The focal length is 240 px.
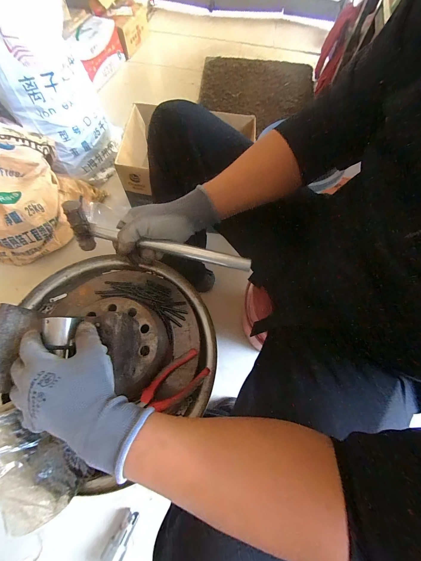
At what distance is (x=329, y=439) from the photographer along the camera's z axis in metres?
0.221

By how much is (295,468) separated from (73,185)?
98.7 cm

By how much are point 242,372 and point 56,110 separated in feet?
3.230

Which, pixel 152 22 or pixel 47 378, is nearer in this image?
pixel 47 378

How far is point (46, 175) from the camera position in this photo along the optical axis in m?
0.813

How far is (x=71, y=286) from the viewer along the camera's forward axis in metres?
0.487

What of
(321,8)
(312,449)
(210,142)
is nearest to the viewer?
(312,449)

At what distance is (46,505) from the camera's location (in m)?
0.299

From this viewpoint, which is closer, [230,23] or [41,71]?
[41,71]

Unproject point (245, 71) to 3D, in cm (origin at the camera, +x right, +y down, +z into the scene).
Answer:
(18.2, -108.1, 121.6)

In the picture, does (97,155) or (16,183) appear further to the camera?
(97,155)

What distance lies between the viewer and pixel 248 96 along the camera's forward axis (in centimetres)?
118.7

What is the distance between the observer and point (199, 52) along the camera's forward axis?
134.4cm

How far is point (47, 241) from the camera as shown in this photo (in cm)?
78.4

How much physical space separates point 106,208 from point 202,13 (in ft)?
4.786

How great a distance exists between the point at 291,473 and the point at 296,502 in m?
0.018

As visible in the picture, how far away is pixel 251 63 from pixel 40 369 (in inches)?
63.55

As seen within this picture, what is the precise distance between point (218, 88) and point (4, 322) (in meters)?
1.391

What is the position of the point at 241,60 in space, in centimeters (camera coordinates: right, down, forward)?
(16.7, -117.1, 125.3)

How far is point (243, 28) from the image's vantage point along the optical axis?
1387mm

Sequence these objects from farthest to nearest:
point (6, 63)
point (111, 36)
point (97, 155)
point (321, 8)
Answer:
point (321, 8), point (111, 36), point (97, 155), point (6, 63)

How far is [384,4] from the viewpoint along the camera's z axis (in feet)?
1.989

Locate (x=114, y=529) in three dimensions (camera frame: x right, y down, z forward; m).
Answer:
(-0.229, 0.599, 0.566)
